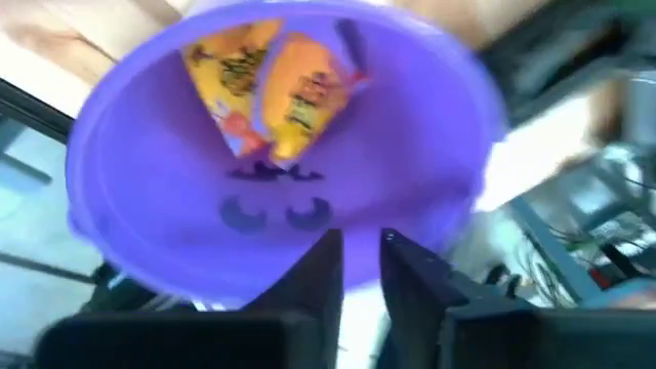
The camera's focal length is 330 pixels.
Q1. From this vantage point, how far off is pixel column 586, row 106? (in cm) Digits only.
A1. 27.5

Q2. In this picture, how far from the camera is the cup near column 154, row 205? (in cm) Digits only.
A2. 13.7

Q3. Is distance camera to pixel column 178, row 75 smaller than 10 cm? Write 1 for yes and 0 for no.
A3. 0

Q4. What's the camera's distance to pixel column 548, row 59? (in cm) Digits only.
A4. 20.9

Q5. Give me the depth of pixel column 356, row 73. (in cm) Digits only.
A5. 15.8

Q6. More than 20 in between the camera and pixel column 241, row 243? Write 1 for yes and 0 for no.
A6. 0

